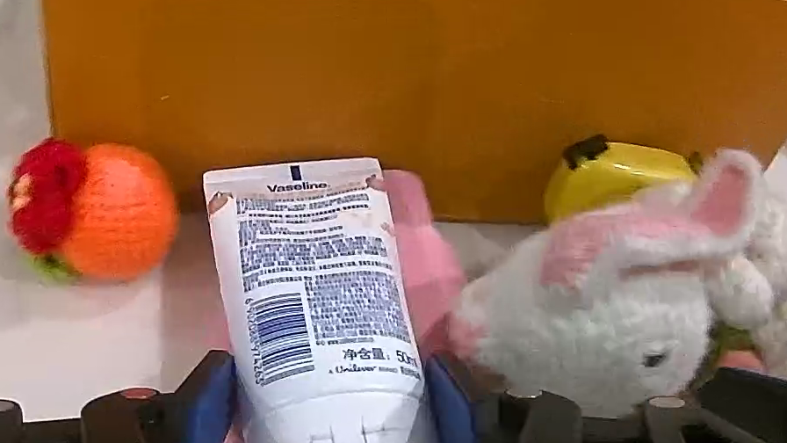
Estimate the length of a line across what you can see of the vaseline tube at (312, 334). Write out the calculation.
Real size: about 4.1 cm
Edge pixels: (230, 348), (411, 319)
Size in pixels = sqrt((411 - 230)^2 + (348 - 319)^2) = 183 px
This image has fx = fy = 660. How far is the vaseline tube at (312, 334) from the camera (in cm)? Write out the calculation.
Distance = focal length * real size / size in pixels = 660 * 4.1 / 183 = 14.8 cm
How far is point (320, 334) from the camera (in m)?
0.141
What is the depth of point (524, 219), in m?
0.250
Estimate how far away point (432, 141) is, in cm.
21.9
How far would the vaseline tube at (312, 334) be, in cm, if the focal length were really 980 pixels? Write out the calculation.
Distance = focal length * real size / size in pixels = 980 * 4.1 / 183 = 22.0 cm
